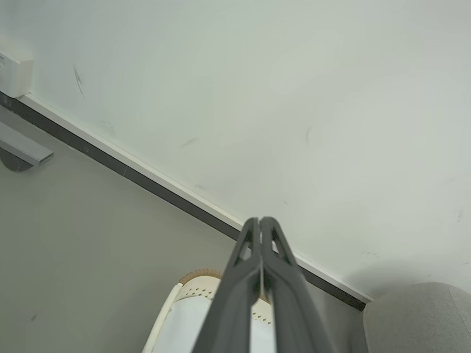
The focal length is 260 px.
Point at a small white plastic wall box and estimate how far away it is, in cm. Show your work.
Pixel: (5, 67)
Opposite edges: (2, 92), (7, 38)
Size in pixels = √((7 - 2)² + (92 - 38)²) = 54 px
Real size ≈ 10.9 cm
Depth = focal length · real size / size in pixels = 260 · 10.9 / 54 = 52.5 cm
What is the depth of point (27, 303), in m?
0.404
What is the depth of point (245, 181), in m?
0.640
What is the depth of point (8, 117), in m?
0.568
